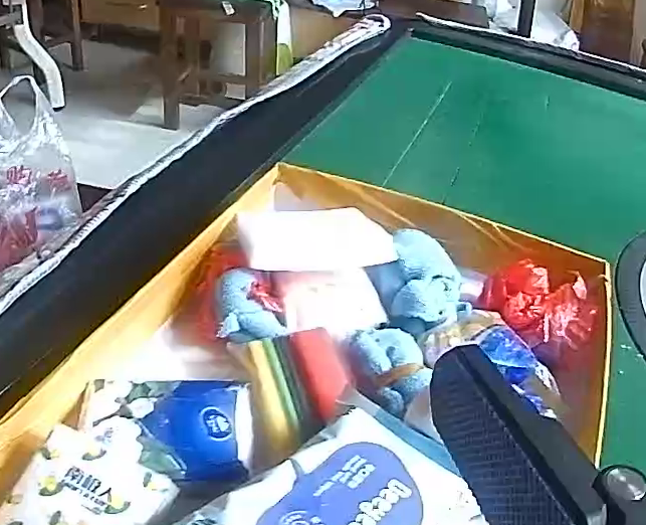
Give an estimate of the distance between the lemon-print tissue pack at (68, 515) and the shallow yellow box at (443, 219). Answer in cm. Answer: 26.7 centimeters
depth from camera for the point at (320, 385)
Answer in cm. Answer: 27.6 centimeters
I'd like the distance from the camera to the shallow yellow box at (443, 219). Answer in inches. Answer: 14.8 inches
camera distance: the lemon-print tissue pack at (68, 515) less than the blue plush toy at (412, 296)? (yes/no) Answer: Yes
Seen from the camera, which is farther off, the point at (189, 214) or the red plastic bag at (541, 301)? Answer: The point at (189, 214)
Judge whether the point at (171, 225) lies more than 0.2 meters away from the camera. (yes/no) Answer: Yes
